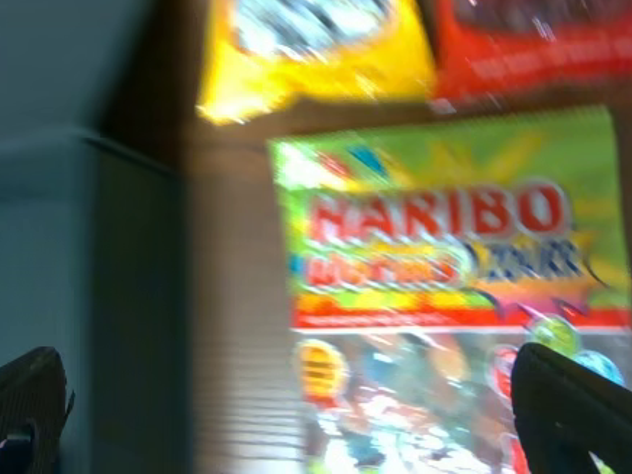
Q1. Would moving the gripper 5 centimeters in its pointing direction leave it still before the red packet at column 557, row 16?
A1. yes

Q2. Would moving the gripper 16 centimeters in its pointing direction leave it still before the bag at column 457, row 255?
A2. no

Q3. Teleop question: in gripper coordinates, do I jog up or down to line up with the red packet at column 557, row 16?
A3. up

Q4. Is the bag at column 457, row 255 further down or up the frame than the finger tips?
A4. up

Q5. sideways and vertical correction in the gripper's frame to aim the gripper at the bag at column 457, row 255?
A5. right 73 millimeters, down 28 millimeters

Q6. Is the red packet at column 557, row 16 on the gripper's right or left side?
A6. right

